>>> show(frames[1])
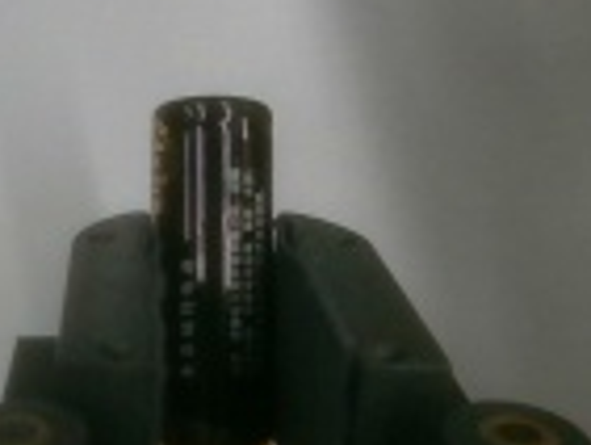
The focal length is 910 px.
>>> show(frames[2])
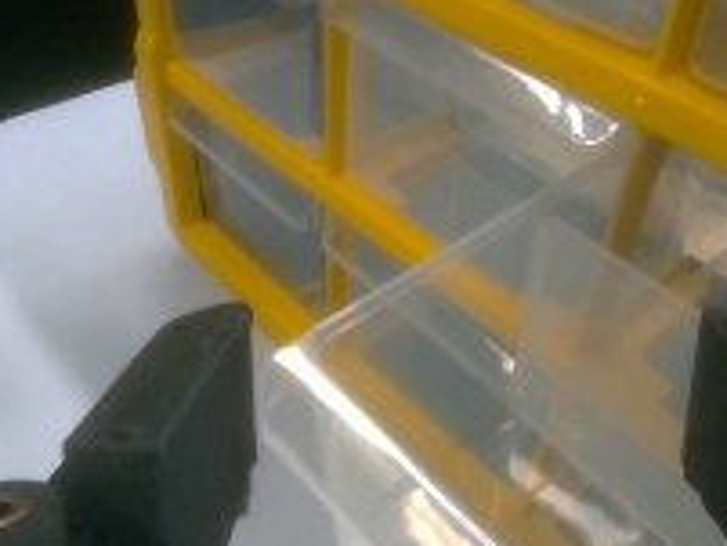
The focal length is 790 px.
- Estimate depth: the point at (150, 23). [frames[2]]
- 368 millimeters
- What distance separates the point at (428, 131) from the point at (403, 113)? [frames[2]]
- 13 millimeters
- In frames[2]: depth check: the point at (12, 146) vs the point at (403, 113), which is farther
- the point at (12, 146)
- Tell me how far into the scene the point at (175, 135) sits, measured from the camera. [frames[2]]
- 404 millimeters
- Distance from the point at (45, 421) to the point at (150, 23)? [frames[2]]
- 189 millimeters
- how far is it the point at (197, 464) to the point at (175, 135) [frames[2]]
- 346 millimeters
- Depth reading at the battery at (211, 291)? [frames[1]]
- 90 millimeters
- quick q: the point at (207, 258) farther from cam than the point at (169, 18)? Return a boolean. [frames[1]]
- false
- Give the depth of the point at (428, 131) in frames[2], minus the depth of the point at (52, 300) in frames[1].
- 114 millimeters
